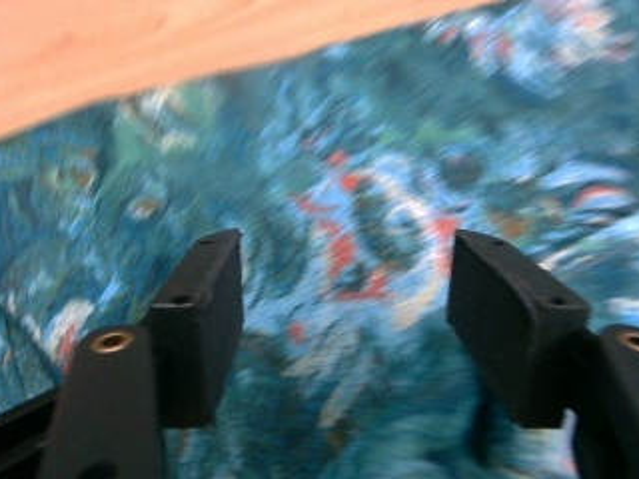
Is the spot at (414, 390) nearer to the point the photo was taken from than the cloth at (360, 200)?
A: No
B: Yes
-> B
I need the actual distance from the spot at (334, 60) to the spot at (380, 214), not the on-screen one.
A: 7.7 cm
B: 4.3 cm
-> A
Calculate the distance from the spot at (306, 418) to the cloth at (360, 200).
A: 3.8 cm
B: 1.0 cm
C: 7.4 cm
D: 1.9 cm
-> C
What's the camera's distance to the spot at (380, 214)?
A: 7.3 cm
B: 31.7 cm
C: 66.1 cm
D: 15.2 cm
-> D
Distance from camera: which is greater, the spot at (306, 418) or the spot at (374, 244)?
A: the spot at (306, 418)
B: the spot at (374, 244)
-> B
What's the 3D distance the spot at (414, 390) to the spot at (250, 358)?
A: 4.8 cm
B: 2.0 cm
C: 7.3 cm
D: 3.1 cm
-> A
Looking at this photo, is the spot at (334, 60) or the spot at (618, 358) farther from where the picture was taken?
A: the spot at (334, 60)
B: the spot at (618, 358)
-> A
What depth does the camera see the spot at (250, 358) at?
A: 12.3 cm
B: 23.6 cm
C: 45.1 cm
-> A
